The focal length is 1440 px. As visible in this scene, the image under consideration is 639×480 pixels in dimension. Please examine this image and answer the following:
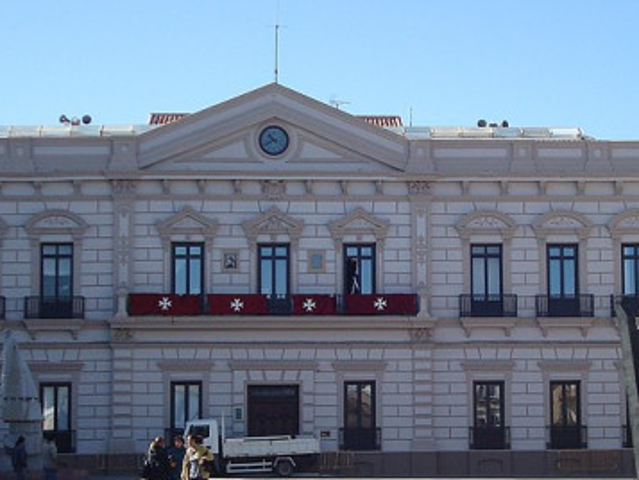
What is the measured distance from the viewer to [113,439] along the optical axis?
46875mm

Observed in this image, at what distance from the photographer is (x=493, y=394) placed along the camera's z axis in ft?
156

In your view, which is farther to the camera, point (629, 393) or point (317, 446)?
point (317, 446)

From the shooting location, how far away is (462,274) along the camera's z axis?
47.9 m

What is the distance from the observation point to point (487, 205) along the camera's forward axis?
1885 inches

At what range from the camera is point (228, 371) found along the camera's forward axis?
47.3m

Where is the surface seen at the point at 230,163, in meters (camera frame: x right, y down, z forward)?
(-2.95, -2.52, 48.03)

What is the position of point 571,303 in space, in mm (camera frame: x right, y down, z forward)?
(8406, 2112, 47410)

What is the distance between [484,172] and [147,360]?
1272 centimetres

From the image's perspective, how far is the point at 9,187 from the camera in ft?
158

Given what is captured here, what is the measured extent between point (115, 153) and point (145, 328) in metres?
5.97

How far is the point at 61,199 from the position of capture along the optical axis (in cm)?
4830

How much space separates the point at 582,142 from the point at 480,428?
1017cm

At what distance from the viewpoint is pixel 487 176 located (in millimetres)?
47630

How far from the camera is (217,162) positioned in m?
48.1

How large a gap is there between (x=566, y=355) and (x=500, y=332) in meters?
2.35

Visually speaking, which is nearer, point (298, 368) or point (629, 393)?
point (629, 393)

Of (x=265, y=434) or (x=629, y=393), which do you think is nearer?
(x=629, y=393)

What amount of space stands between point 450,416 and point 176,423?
355 inches

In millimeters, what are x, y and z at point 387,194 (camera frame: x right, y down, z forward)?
(2276, -1526, 48022)

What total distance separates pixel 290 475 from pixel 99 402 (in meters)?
7.49
